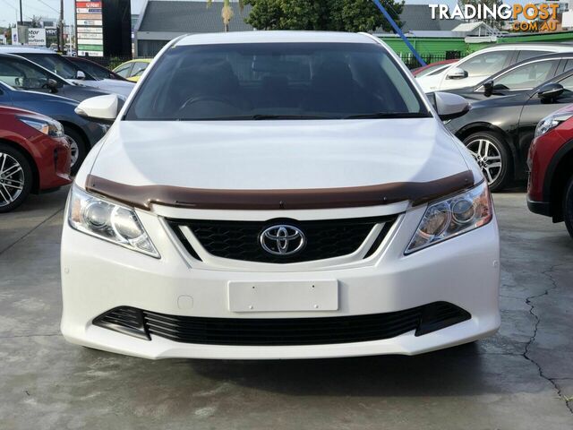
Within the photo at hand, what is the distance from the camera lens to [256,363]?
4031 millimetres

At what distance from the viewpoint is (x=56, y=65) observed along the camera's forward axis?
15078 mm

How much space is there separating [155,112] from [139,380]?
1.46m

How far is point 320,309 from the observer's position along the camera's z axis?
3.26 metres

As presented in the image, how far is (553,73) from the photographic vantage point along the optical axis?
425 inches

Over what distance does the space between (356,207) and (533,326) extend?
5.90ft

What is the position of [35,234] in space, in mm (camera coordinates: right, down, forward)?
(-2097, 161, 7242)

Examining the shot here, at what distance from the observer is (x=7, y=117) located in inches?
330

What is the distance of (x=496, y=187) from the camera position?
942cm

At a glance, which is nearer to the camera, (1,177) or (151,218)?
(151,218)

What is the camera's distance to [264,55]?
495 centimetres

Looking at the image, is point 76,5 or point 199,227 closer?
point 199,227

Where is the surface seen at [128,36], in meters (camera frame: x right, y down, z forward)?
(-10.06, -11.37, 55.22)

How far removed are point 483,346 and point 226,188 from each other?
5.61ft

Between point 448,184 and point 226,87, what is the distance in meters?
1.68

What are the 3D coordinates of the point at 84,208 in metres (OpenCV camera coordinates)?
(-0.82, -0.03, 3.54)

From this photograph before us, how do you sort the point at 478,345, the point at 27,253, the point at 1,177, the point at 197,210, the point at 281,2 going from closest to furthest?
the point at 197,210
the point at 478,345
the point at 27,253
the point at 1,177
the point at 281,2

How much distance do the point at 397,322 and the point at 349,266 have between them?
0.31 meters

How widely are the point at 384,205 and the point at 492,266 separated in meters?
0.57

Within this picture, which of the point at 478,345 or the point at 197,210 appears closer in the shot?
the point at 197,210

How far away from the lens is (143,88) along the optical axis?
477 centimetres

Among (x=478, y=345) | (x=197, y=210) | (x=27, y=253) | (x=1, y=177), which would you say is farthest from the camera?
(x=1, y=177)

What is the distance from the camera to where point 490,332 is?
11.7 ft
